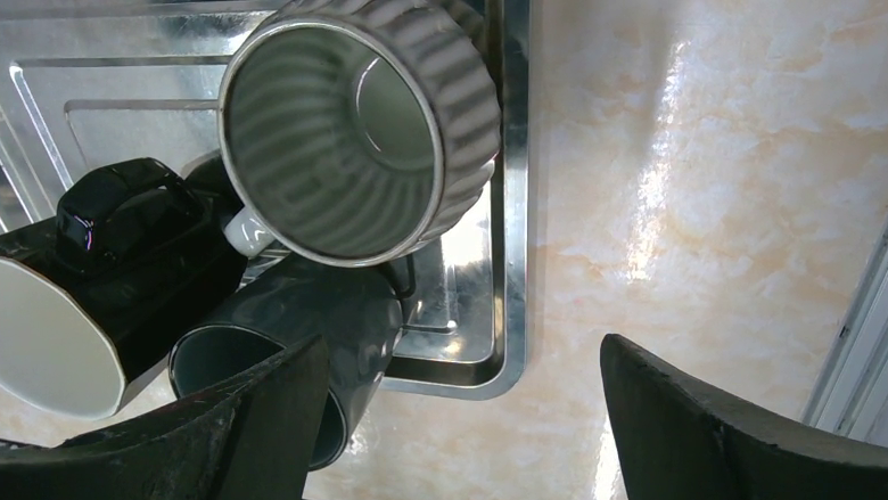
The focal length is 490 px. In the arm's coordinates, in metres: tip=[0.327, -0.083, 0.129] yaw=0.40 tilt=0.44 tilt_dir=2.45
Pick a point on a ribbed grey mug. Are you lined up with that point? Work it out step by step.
Ribbed grey mug: pixel (361, 111)
Going straight down, the gripper lands at: (513, 219)
Gap right in the picture ≈ -0.076 m
Gap up in the picture ≈ 0.047 m
Picture right, in the arm's axes = (cos(yaw), sin(yaw)) = (cos(0.40), sin(0.40)) = (0.921, 0.389)
Picture up, in the arm's axes = (-sin(yaw), cos(yaw)) = (-0.389, 0.921)
Move = gap right × picture right + gap up × picture up = -0.076 × (0.921, 0.389) + 0.047 × (-0.389, 0.921) = (-0.088, 0.014) m
Target = tip + move = (0.327, -0.083) + (-0.088, 0.014) = (0.239, -0.069) m
Length of the move = √((-0.088)² + 0.014²) = 0.089 m
Lined up (within 0.02 m)? 0.089 ≥ 0.02, so no
